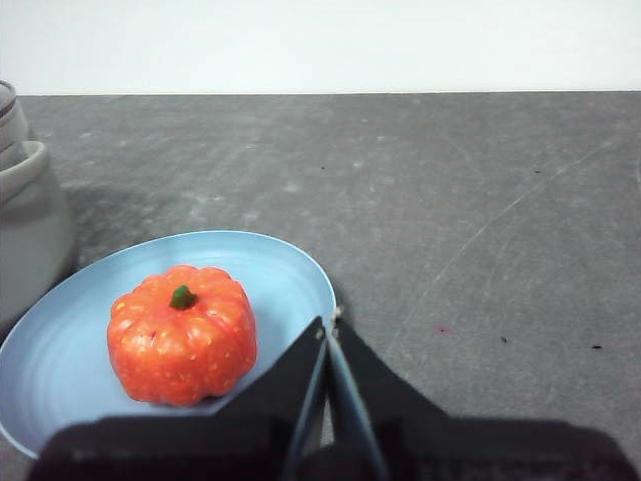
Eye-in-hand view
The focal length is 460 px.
What's the spatial distance between the spot at pixel 8,131 and the spot at pixel 116,136 (inches)? -> distance from the spot at pixel 8,131 to the spot at pixel 116,136 is roughly 14.9 in
20 in — is the spot at pixel 91,49 closer than that to the camera? (yes/no) -> no
Can you measure the spot at pixel 176,391 to the spot at pixel 271,147 (inches)? -> The 3D distance between the spot at pixel 176,391 and the spot at pixel 271,147 comes to 15.2 in.
Quick one: depth of the spot at pixel 8,131 (inches)? -> The estimated depth of the spot at pixel 8,131 from the camera is 11.2 in.
